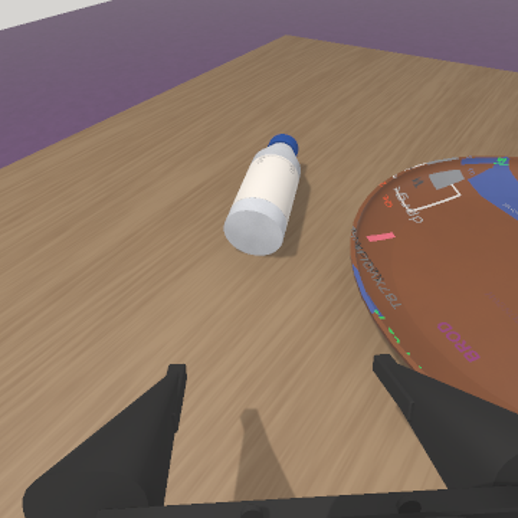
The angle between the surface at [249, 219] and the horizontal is 90 deg.
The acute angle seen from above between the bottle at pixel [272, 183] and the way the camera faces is 14 deg.
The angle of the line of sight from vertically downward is 42 deg.
